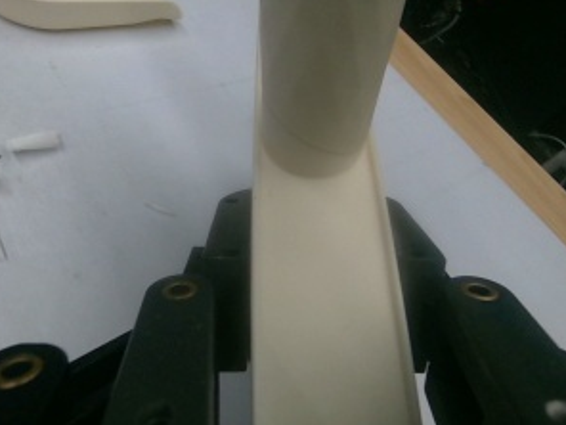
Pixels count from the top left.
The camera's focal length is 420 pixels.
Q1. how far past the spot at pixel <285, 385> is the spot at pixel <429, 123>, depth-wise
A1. 0.230 metres

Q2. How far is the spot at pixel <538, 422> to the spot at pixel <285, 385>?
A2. 0.035 metres

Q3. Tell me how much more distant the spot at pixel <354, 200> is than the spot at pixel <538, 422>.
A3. 0.042 metres

